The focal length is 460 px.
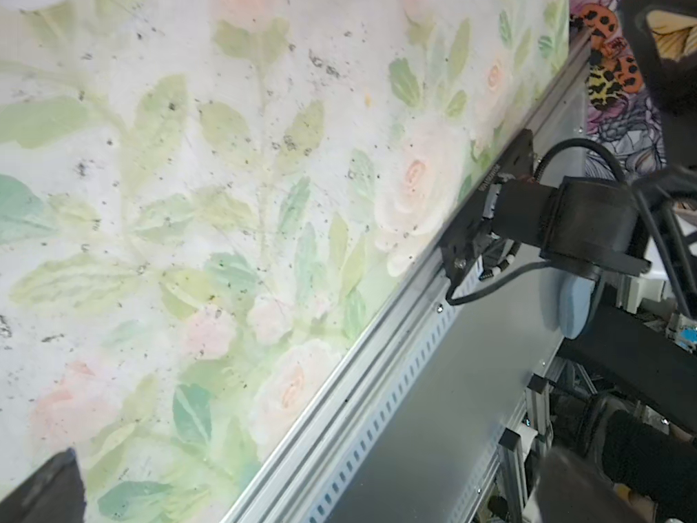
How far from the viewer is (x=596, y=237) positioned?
43.4 cm

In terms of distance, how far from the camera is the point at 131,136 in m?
0.210

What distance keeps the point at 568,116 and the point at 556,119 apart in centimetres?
4.5

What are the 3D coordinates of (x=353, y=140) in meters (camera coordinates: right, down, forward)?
(0.002, -0.084, 0.335)

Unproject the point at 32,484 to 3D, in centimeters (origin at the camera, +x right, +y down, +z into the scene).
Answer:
(-5.5, 3.6, 8.1)

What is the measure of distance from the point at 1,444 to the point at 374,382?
30.6cm

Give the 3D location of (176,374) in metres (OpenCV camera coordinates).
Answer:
(-0.102, 0.061, 0.273)

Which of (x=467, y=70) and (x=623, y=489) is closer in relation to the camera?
(x=467, y=70)

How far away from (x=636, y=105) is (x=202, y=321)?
704 millimetres

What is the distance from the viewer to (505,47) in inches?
18.74

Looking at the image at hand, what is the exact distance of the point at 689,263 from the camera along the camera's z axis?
0.658ft

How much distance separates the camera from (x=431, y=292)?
1.621 ft

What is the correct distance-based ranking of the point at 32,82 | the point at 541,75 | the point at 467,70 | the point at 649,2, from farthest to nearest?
the point at 541,75 → the point at 467,70 → the point at 649,2 → the point at 32,82

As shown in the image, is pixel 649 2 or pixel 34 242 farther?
pixel 649 2

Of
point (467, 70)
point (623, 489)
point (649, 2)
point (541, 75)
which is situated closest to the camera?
point (649, 2)

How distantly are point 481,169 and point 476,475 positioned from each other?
1.629 ft

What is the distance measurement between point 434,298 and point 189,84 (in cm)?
34.3

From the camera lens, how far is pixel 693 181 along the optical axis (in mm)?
174

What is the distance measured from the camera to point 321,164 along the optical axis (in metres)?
0.317

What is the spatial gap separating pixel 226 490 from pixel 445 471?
1.364ft

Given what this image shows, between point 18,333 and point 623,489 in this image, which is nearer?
point 18,333

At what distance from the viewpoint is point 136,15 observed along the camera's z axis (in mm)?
195

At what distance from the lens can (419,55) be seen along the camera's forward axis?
36.6 cm
